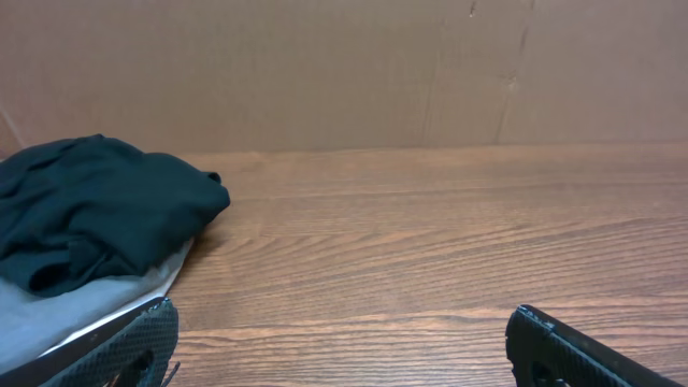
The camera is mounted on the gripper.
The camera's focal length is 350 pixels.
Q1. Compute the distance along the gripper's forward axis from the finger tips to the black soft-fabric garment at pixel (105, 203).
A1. 17.2 cm

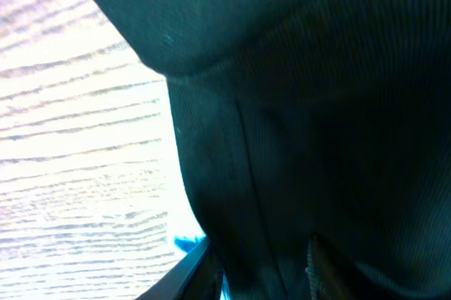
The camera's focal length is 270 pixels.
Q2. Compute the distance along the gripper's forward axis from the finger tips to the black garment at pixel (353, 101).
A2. 1.5 cm

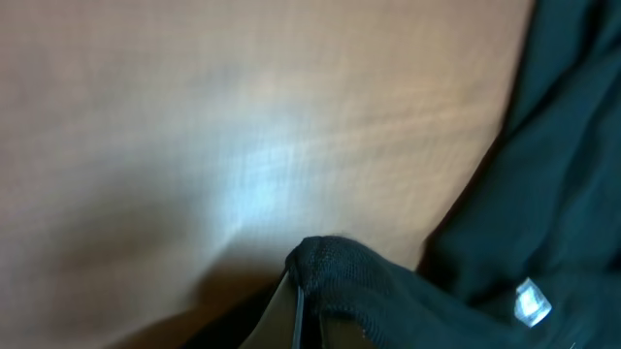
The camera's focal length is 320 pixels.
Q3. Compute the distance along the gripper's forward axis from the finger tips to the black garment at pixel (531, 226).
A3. 10.0 cm

